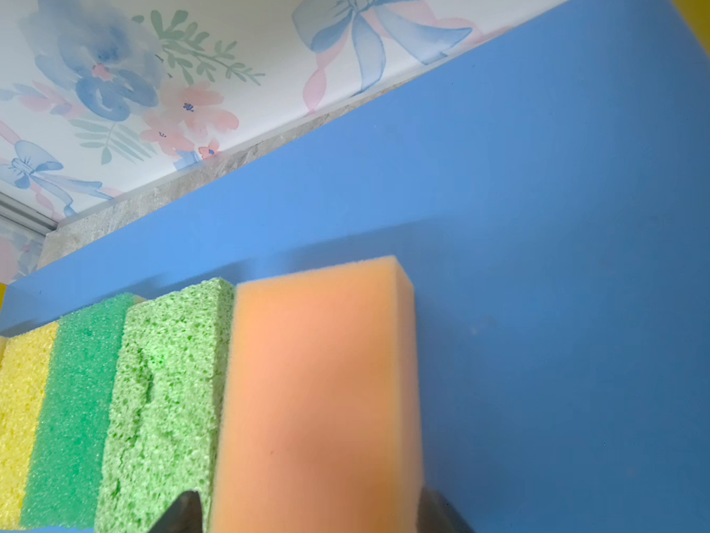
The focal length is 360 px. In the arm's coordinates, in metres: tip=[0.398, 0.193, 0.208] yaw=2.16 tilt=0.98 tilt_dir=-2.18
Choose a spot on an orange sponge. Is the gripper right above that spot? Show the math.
Orange sponge: pixel (320, 475)
Going straight down, the gripper lands at: (323, 506)
Offset right in the picture ~ -0.001 m
Offset up in the picture ~ 0.008 m
Picture right, in the arm's axes = (cos(yaw), sin(yaw)) = (cos(2.16), sin(2.16)) = (-0.556, 0.831)
Picture up, in the arm's axes = (-sin(yaw), cos(yaw)) = (-0.831, -0.556)
Move = offset right * picture right + offset up * picture up = -0.001 * (-0.556, 0.831) + 0.008 * (-0.831, -0.556) = (-0.006, -0.005) m
Goal = tip + move = (0.398, 0.193) + (-0.006, -0.005) = (0.392, 0.188) m
Distance to move = sqrt((-0.006)**2 + (-0.005)**2) = 0.008 m
Lined up (within 0.02 m)? 0.008 < 0.02, so yes
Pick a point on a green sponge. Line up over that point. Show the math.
Green sponge: pixel (65, 471)
Going straight down, the gripper lands at: (323, 506)
Offset right in the picture ~ -0.159 m
Offset up in the picture ~ 0.010 m
Picture right, in the arm's axes = (cos(yaw), sin(yaw)) = (cos(2.16), sin(2.16)) = (-0.556, 0.831)
Picture up, in the arm's axes = (-sin(yaw), cos(yaw)) = (-0.831, -0.556)
Move = offset right * picture right + offset up * picture up = -0.159 * (-0.556, 0.831) + 0.010 * (-0.831, -0.556) = (0.080, -0.138) m
Goal = tip + move = (0.398, 0.193) + (0.080, -0.138) = (0.478, 0.055) m
Distance to move = sqrt(0.080**2 + (-0.138)**2) = 0.160 m
Lined up before moving (within 0.02 m)? 0.160 >= 0.02, so no
